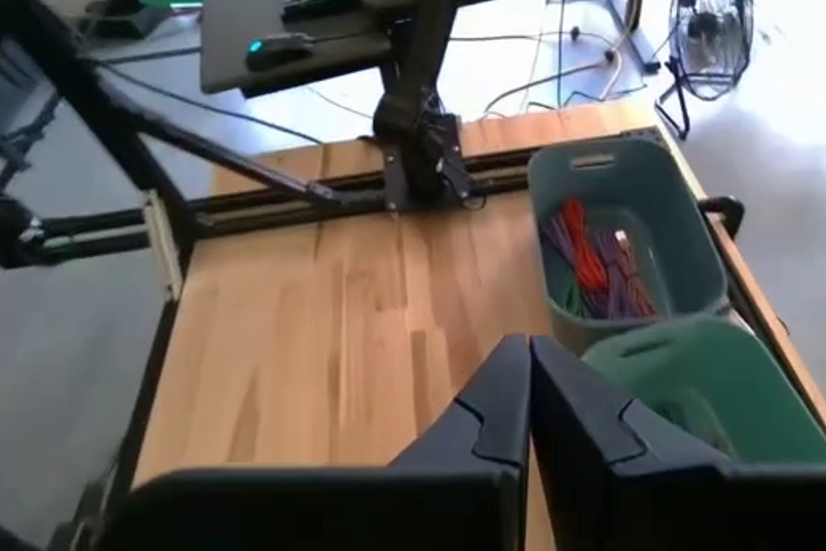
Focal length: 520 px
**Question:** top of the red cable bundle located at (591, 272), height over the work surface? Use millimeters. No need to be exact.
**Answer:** Approx. 37 mm

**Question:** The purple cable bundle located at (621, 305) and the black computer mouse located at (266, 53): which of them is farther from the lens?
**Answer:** The black computer mouse

